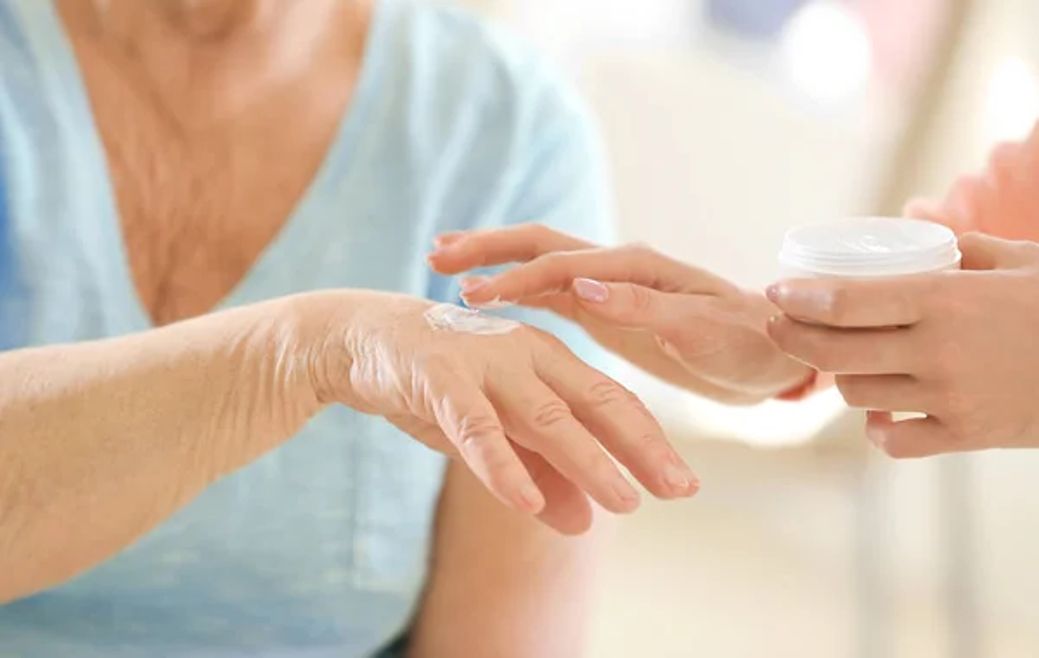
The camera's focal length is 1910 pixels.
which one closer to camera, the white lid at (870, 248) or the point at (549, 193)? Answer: The nearer one is the white lid at (870, 248).
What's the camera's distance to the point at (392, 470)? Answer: Close to 39.4 inches.
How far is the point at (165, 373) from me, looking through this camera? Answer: It's roughly 33.7 inches from the lens.
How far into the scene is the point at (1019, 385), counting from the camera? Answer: Looks like 29.5 inches.
